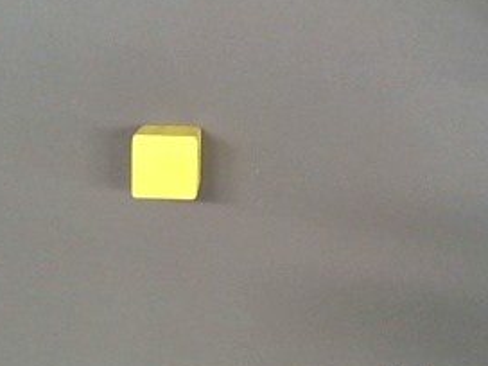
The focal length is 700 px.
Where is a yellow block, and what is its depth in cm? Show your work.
Position in the image: (167, 151)
Edges: (165, 126), (165, 198)
Span in the image = 198 − 126 = 72 px
Physical span ≈ 5.5 cm
Distance from the camera = focal length × physical span ÷ span in the image = 700 × 5.5 ÷ 72 = 53.5 cm
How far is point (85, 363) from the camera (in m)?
0.61
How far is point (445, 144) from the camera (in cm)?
57.0
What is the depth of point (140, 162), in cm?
52.6
